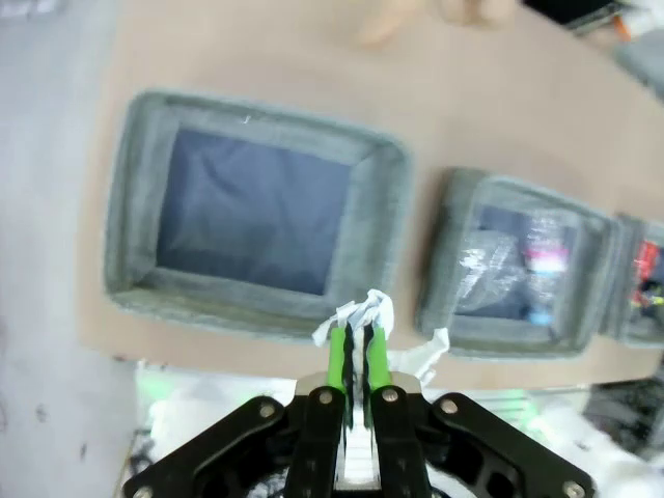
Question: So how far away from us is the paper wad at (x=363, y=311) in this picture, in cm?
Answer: I'd say 15.3 cm.

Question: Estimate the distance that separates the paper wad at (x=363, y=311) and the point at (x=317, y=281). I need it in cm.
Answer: roughly 29.4 cm

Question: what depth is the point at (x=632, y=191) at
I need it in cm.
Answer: Close to 53.7 cm.

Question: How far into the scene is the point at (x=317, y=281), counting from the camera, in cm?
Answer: I'd say 44.5 cm.

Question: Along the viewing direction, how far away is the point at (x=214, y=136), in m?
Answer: About 0.387 m from the camera.

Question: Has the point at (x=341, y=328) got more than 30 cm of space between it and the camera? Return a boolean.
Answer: False

